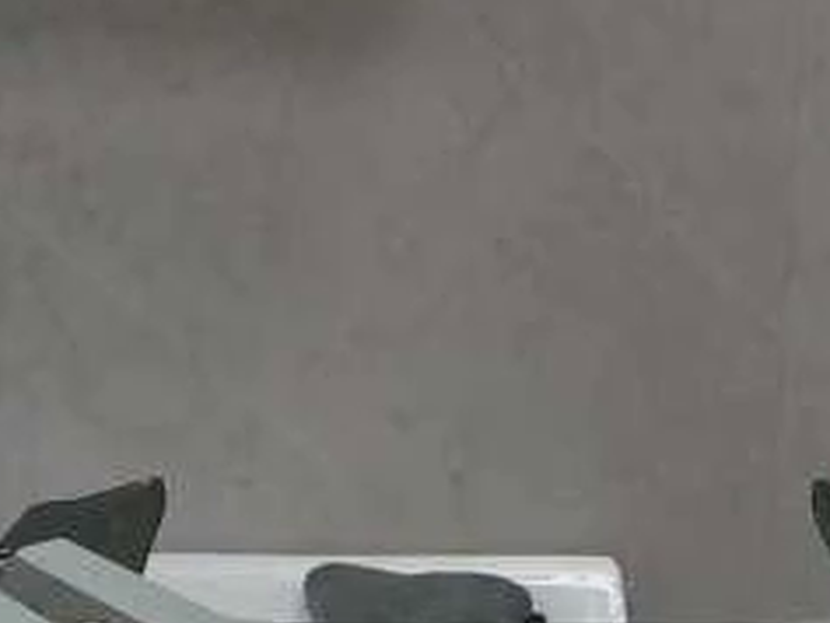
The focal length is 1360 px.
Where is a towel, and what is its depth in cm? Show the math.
Pixel: (397, 593)
Edge pixels: (302, 591), (533, 601)
Span in pixels = √((533 - 302)² + (601 - 591)²) = 231 px
True span ≈ 10.5 cm
Distance = focal length · true span / span in pixels = 1360 · 10.5 / 231 = 61.8 cm
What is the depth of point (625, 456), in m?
0.664
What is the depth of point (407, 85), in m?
0.628
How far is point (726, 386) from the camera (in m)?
0.662
